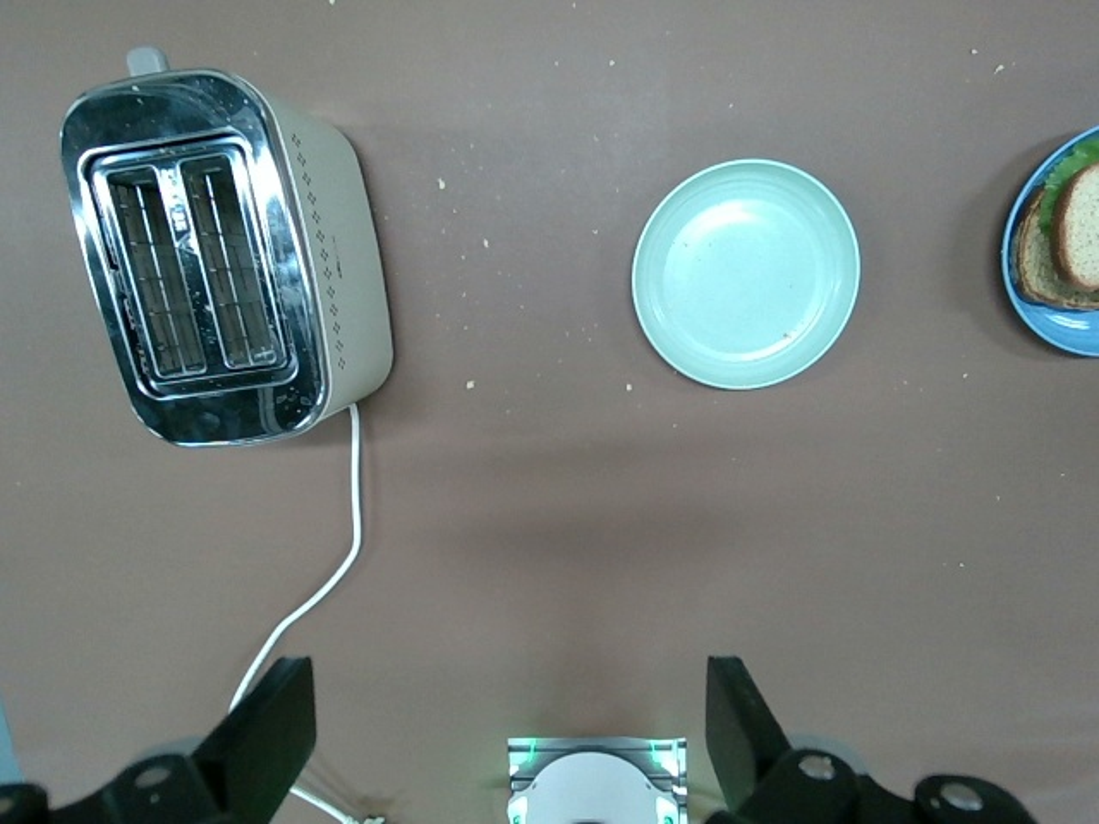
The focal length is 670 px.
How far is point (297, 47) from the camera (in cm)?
58.0
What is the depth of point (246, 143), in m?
0.428
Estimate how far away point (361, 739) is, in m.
0.743
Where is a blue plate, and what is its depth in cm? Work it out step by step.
Position in the image: (746, 261)
Edge pixels: (746, 160), (746, 388)
Apparent size = 388 - 160 = 228 px
Physical size ≈ 19.9 cm
Depth = focal length × physical size / apparent size = 670 × 19.9 / 228 = 58.5 cm
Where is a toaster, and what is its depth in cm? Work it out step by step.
Position in the image: (218, 201)
Edge pixels: (186, 70), (278, 438)
Apparent size = √((278 - 186)² + (438 - 70)²) = 379 px
Physical size ≈ 24.6 cm
Depth = focal length × physical size / apparent size = 670 × 24.6 / 379 = 43.5 cm
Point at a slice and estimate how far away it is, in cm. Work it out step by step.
Position in the image: (1074, 239)
Edge pixels: (1074, 174), (1074, 287)
Apparent size = 287 - 174 = 113 px
Physical size ≈ 8.9 cm
Depth = focal length × physical size / apparent size = 670 × 8.9 / 113 = 52.8 cm
